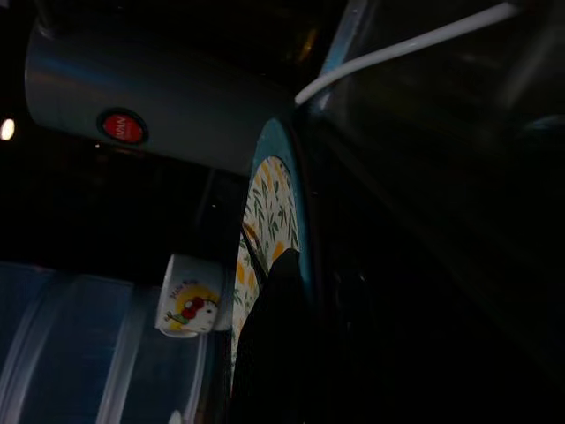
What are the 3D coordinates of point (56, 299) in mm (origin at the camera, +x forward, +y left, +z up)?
(435, 278, -114)

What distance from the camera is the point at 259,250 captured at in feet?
0.70

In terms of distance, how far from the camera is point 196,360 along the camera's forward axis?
440 millimetres

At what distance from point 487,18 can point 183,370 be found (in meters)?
0.47

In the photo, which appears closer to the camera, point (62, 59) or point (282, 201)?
point (282, 201)

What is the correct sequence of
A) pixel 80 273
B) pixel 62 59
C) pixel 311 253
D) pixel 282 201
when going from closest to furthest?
pixel 311 253, pixel 282 201, pixel 62 59, pixel 80 273

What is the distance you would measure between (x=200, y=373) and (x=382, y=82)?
388 millimetres

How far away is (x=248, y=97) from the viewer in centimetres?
36.8

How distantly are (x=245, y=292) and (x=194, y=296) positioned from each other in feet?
0.49

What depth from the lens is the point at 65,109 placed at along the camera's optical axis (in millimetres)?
332

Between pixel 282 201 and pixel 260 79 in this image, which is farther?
pixel 260 79

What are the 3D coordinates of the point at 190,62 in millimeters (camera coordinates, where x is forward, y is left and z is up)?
(352, 92, 143)

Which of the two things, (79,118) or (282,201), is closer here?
(282,201)

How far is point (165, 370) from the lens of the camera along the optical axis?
1.417 feet

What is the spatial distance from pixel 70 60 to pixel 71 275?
295mm

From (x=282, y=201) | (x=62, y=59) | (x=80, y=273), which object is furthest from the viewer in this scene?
(x=80, y=273)

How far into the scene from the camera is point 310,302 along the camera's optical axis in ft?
0.27

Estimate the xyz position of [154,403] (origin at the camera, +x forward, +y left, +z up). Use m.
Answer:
(0.422, 0.153, -0.233)

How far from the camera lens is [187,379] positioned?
1.432 feet

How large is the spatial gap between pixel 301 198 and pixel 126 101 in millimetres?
291

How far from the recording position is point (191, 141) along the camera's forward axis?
0.37m

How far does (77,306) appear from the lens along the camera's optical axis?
45.9 cm

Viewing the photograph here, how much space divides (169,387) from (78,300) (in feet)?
0.54
